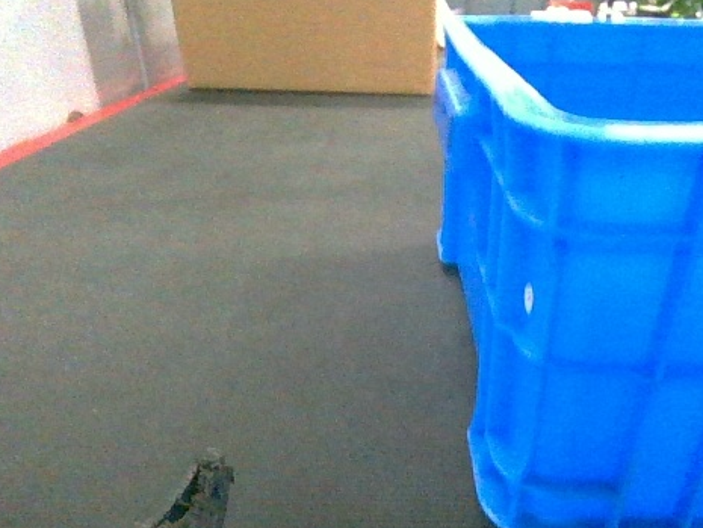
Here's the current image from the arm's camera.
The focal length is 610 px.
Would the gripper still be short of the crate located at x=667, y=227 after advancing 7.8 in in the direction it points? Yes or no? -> no
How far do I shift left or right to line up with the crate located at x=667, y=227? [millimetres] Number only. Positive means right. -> +61
